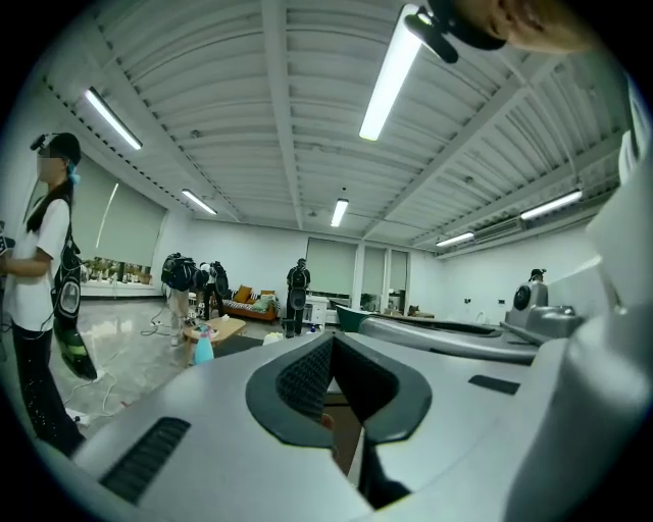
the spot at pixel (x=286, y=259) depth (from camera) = 4498 mm
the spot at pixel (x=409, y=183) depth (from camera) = 2190 mm
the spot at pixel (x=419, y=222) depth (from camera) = 3442 mm
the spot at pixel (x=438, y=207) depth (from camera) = 2680 mm
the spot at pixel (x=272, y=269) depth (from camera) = 4395 mm
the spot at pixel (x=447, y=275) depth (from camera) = 4678 mm
